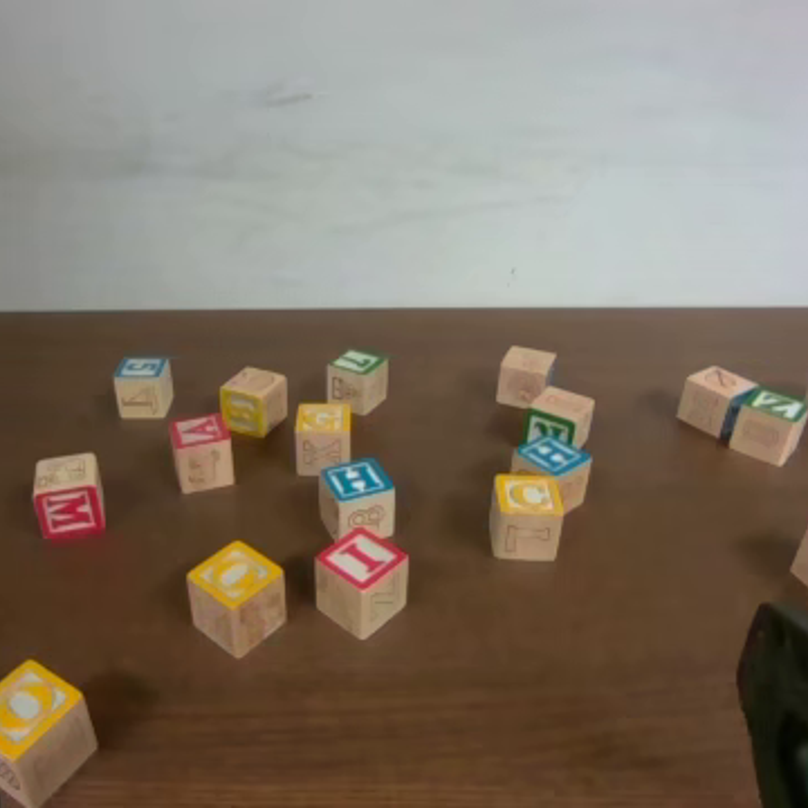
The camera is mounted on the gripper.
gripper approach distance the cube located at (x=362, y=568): 7.1in
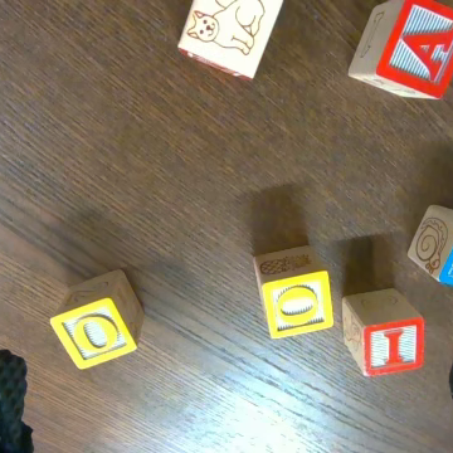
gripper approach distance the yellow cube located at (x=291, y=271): 3.5in
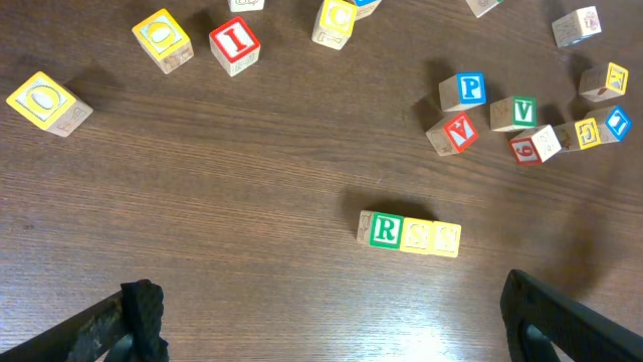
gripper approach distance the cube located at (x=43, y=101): 6.2in
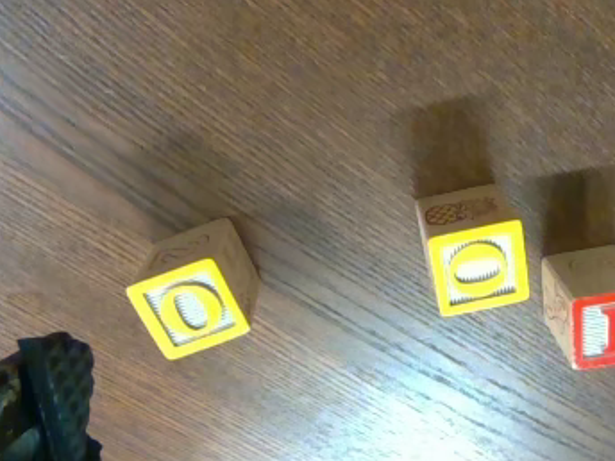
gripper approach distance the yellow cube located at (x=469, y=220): 3.5in
